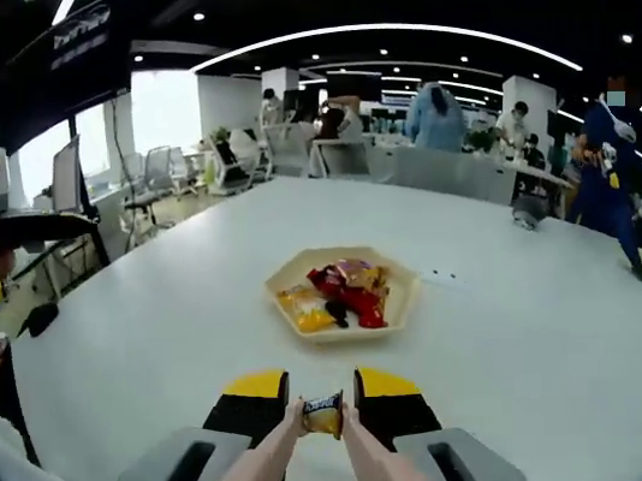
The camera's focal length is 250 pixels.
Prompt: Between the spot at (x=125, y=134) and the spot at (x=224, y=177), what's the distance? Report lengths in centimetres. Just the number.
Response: 318

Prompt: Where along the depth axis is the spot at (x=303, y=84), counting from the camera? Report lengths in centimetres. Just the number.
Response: 583

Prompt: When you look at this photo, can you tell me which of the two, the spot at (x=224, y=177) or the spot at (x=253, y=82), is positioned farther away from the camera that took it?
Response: spot at (x=253, y=82)

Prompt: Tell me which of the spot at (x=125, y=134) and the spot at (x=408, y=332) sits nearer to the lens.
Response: spot at (x=408, y=332)

